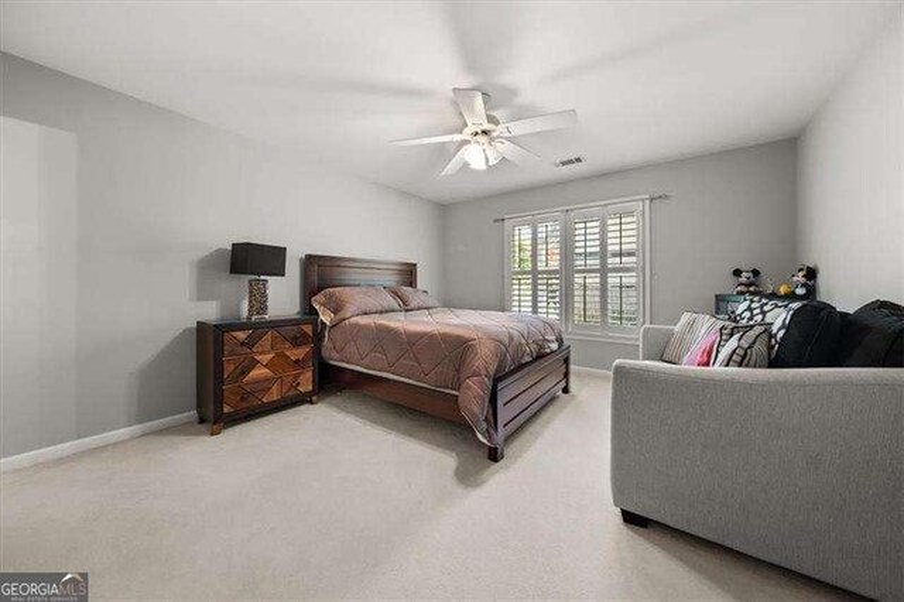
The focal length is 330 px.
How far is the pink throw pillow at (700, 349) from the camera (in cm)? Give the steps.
Opposite edges: (718, 329), (690, 366)
True size ≈ 24.7 cm
Size in the image = √((718 - 690)² + (366 - 329)²) = 46 px
Distance = focal length · true size / size in the image = 330 · 24.7 / 46 = 177.2 cm
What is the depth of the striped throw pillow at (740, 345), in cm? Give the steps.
Opposite edges: (716, 345), (771, 345)
True size ≈ 23.2 cm
Size in the image = 771 - 716 = 55 px
Distance = focal length · true size / size in the image = 330 · 23.2 / 55 = 139.2 cm
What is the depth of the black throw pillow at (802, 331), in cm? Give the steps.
Opposite edges: (769, 365), (843, 316)
True size ≈ 36.0 cm
Size in the image = √((843 - 769)² + (365 - 316)²) = 89 px
Distance = focal length · true size / size in the image = 330 · 36.0 / 89 = 133.5 cm
